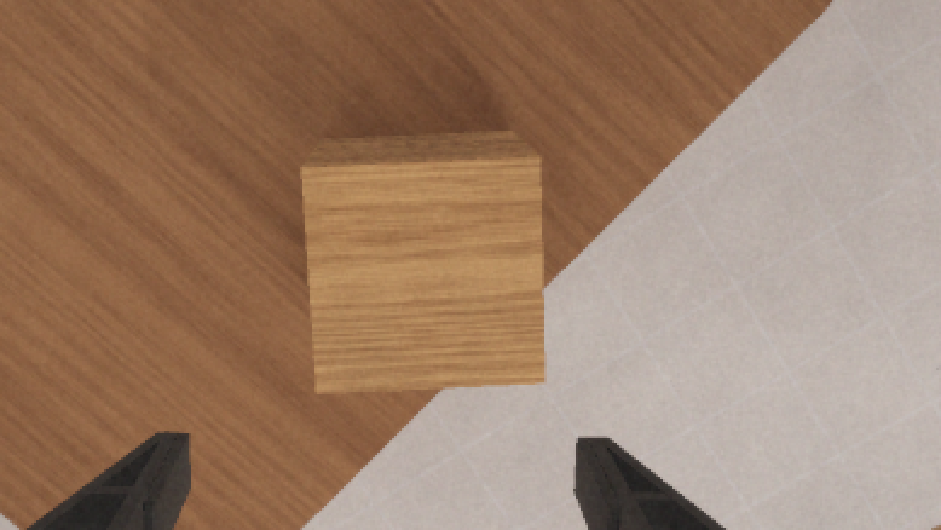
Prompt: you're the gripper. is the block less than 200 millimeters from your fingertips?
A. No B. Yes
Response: B

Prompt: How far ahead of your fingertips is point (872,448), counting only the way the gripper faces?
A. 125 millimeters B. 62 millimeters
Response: A

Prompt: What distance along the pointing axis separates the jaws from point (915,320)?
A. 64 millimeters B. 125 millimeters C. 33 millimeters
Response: B

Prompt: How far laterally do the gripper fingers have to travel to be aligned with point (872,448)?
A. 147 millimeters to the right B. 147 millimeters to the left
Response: A

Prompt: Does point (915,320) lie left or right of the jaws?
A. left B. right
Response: B

